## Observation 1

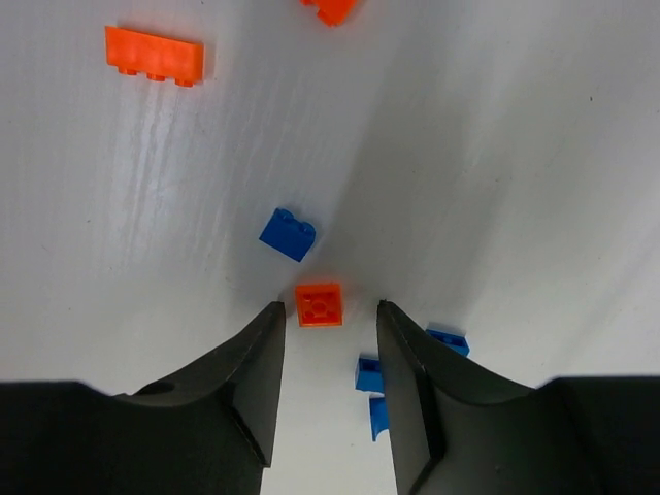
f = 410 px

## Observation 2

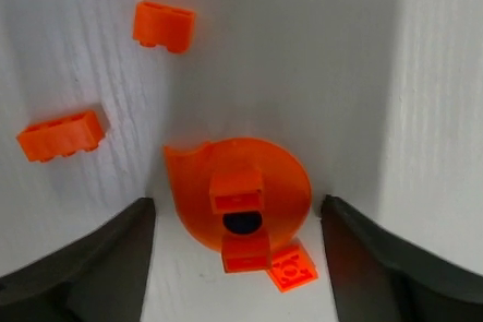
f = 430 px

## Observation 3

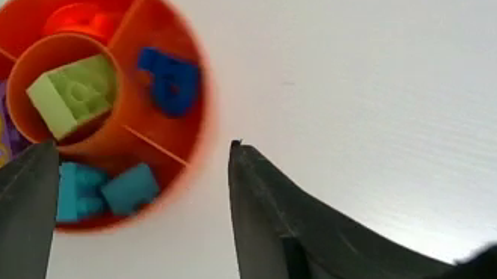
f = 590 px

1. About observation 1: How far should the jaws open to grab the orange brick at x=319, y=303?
I'd put it at 0.7 inches.
